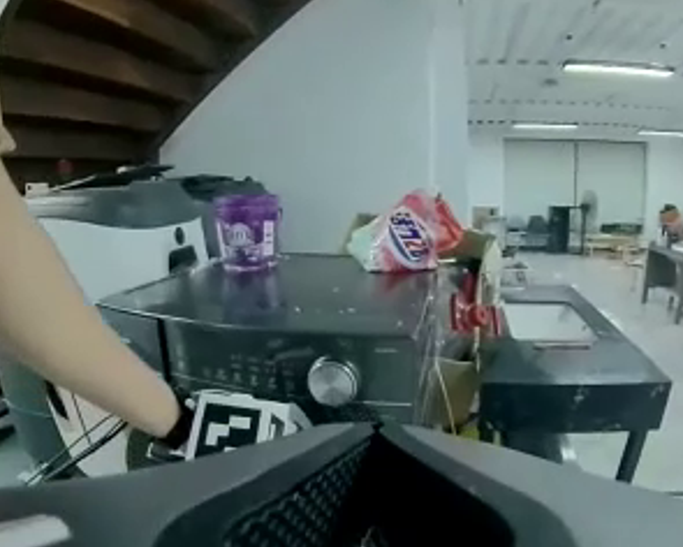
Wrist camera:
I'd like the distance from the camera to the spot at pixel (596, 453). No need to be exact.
The distance from the camera to the spot at pixel (596, 453) is 5 ft.
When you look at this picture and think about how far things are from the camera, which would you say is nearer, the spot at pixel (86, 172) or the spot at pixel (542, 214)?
Weighing the spot at pixel (86, 172) against the spot at pixel (542, 214) for camera distance, the nearer is the spot at pixel (86, 172).
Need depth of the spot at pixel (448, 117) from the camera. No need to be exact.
The depth of the spot at pixel (448, 117) is 7 ft.
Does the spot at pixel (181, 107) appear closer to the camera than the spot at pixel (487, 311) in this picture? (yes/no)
No.
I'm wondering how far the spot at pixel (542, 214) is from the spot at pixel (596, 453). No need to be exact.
Taking depth into account, the spot at pixel (596, 453) and the spot at pixel (542, 214) are 14 ft apart.
